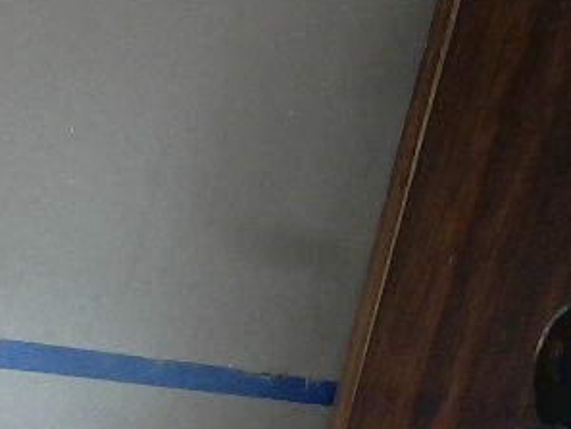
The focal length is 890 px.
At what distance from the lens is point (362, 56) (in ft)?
1.028

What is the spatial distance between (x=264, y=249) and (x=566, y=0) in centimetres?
12.9

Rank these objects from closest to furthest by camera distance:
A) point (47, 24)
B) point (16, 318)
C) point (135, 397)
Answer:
point (47, 24), point (16, 318), point (135, 397)

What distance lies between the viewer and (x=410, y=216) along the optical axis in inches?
12.30

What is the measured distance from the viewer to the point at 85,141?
11.26 inches

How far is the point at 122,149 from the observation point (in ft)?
0.955

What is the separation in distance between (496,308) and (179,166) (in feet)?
0.359

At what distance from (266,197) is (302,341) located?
0.057 meters

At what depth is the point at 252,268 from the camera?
12.58 inches

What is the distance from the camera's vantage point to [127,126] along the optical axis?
0.290 metres

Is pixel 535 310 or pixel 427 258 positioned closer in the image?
pixel 535 310

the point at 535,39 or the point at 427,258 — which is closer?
the point at 535,39

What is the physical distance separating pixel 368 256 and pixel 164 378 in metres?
0.086

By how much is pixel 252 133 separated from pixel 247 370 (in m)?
0.087

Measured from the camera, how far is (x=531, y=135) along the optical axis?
0.261 m

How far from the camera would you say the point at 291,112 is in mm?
309

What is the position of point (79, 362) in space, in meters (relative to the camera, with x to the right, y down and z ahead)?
(-0.070, 0.051, 0.305)

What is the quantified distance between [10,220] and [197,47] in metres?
0.084

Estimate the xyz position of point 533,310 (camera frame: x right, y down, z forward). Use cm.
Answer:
(6.5, 2.5, 25.1)

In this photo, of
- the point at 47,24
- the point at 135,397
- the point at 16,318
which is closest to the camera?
the point at 47,24

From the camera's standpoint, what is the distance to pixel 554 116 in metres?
0.253

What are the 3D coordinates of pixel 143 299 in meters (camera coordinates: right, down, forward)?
(-0.049, 0.029, 0.308)

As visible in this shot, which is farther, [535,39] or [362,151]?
[362,151]
